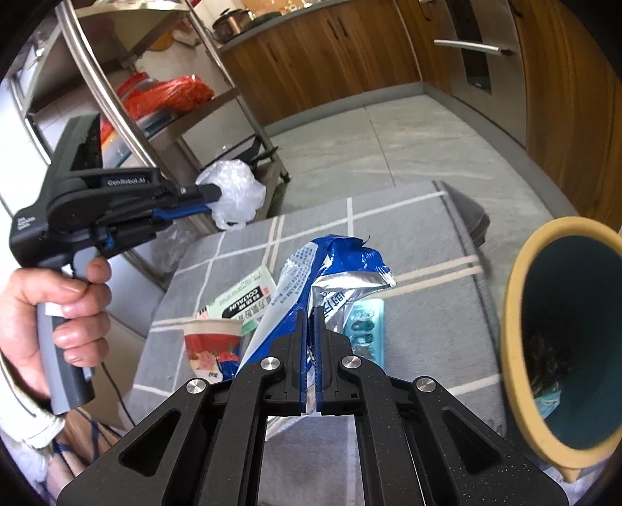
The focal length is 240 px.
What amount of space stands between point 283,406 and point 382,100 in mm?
1686

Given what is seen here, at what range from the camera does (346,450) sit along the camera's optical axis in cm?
15.3

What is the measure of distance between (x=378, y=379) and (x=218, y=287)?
332mm

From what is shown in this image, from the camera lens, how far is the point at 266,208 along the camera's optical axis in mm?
737

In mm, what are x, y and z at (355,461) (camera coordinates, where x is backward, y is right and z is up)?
(-143, 36, -170)

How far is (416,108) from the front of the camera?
106.2 cm

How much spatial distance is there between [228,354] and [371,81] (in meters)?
1.61

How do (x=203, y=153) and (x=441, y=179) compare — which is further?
(x=203, y=153)

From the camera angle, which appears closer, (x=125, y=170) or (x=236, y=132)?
(x=125, y=170)

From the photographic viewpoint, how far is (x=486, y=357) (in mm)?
152

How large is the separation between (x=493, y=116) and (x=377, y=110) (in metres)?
0.81

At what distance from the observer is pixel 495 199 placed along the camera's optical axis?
513mm

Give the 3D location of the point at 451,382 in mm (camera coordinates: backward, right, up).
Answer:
(-156, 117, -104)

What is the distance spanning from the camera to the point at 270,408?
0.07 metres

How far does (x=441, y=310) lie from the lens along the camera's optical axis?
7.94 inches

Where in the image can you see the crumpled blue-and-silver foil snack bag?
(311, 272)

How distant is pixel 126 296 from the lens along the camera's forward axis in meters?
0.57

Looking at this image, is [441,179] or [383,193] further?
[441,179]
